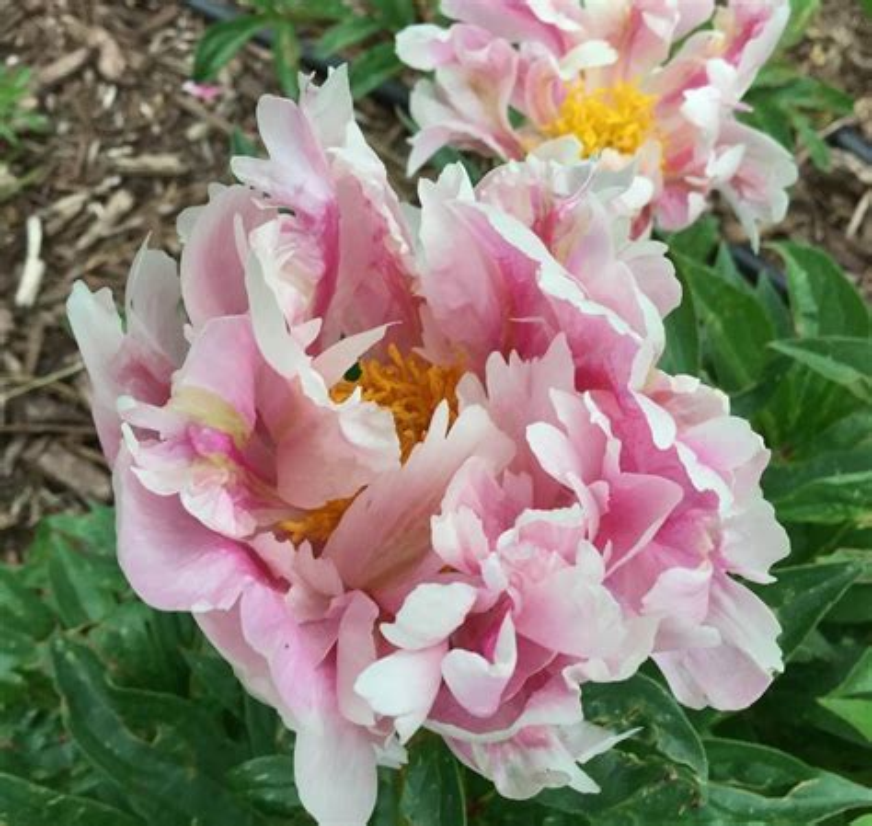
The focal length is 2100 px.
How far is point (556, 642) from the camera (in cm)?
34.0
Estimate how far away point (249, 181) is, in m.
0.36
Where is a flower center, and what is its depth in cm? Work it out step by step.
Position in the image: (407, 411)
Edges: (297, 543), (427, 361)
Size in the image = √((427 - 297)² + (543 - 361)²) = 224 px
Physical size ≈ 4.0 cm
Distance = focal length · physical size / size in the image = 2100 · 4.0 / 224 = 37.5 cm
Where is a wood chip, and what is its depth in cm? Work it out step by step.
Position in the image: (32, 265)
Edges: (26, 306), (37, 216)
Size in the image = √((37 - 26)² + (306 - 216)²) = 91 px
Physical size ≈ 3.4 cm
Distance = focal length · physical size / size in the image = 2100 · 3.4 / 91 = 78.5 cm
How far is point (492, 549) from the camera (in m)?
0.35
